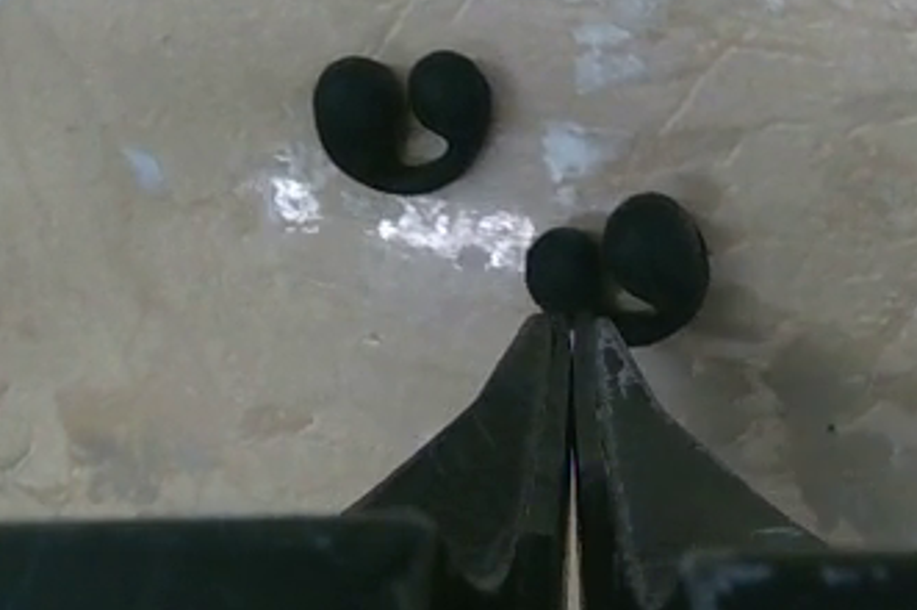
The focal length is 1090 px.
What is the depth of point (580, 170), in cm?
16.8
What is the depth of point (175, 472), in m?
0.197
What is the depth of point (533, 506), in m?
0.084
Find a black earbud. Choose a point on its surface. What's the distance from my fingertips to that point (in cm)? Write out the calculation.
Where the fingertips would meet: at (573, 342), depth ≈ 14.9 cm
Black earbud: at (361, 112), depth ≈ 16.5 cm
Ahead = object depth − fingertip depth = 16.5 − 14.9 = 1.6 cm
Right of the fingertips ≈ -3.2 cm
Down from the fingertips ≈ -3.3 cm
Distance = √(ahead² + right² + down²) = √(1.6² + (-3.2)² + (-3.3)²) = 4.9 cm
